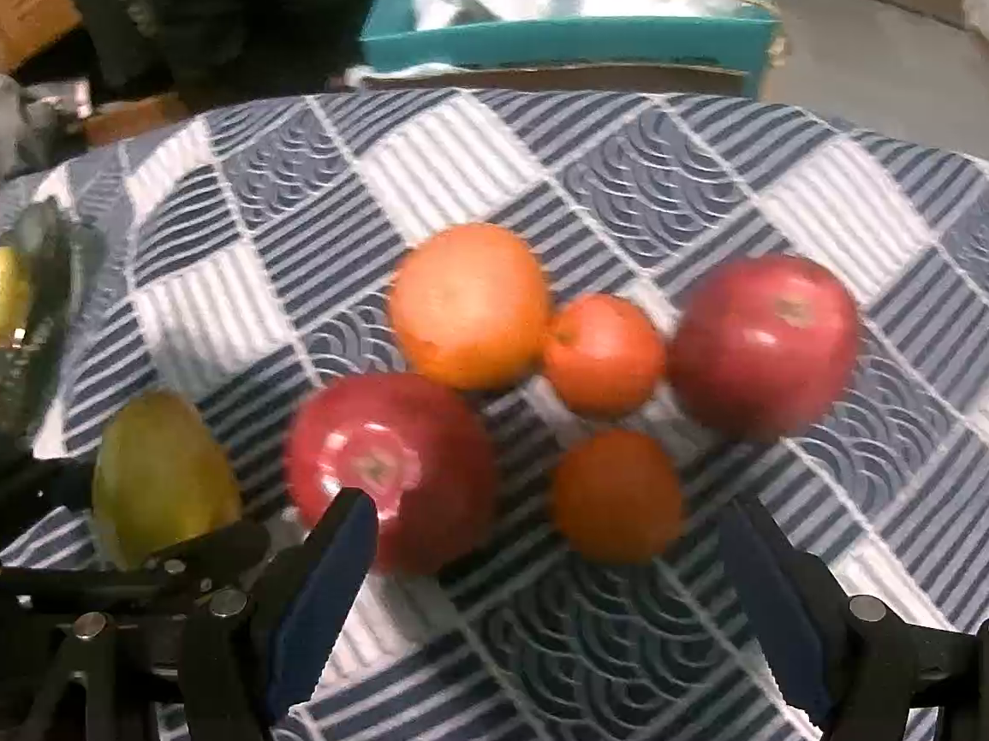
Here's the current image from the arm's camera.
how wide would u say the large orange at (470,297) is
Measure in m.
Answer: Approximately 0.057 m.
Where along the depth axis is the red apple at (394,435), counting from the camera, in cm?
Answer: Looks like 14.9 cm.
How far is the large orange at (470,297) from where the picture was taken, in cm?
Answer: Estimated at 17.7 cm.
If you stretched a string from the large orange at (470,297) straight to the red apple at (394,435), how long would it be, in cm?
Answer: Around 5.5 cm.
